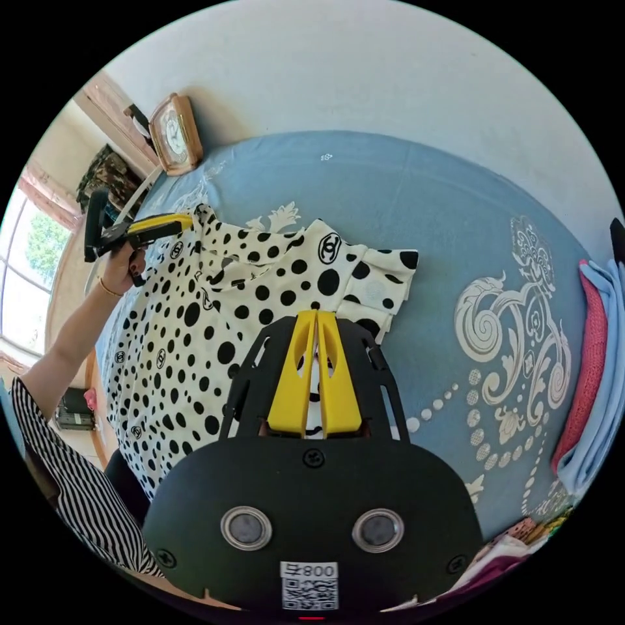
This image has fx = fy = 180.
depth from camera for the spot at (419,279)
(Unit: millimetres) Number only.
187
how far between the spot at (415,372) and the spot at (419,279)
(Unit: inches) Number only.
4.1
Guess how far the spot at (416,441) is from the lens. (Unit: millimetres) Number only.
146
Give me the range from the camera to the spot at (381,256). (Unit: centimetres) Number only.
18.0
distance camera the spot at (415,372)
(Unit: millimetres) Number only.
166
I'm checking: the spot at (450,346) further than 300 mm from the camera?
no
